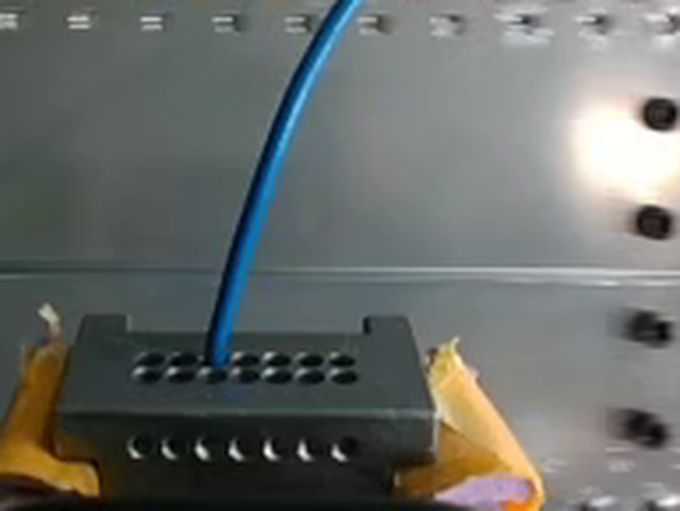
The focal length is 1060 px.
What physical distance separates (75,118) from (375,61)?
8.5 cm

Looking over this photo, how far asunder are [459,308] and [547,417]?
0.042m

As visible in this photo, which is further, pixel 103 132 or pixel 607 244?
pixel 607 244

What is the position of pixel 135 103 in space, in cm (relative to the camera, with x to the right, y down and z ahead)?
(-5.6, -4.2, 28.9)

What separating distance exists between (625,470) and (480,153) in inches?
4.06

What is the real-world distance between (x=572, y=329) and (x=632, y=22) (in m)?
0.087

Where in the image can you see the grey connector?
[244,378]

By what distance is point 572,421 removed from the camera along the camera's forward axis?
31.8 cm

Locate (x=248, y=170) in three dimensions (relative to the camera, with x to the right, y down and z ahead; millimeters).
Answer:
(-26, -24, 295)

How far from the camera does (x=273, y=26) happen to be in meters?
0.290

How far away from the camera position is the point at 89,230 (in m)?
0.293

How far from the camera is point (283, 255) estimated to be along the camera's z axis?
0.301m

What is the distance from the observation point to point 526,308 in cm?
31.1

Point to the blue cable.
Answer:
(308, 82)

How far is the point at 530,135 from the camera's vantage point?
30.3 centimetres

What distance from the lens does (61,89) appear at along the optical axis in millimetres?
286

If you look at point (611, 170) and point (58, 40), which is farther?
point (611, 170)

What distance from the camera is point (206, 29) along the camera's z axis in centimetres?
28.8
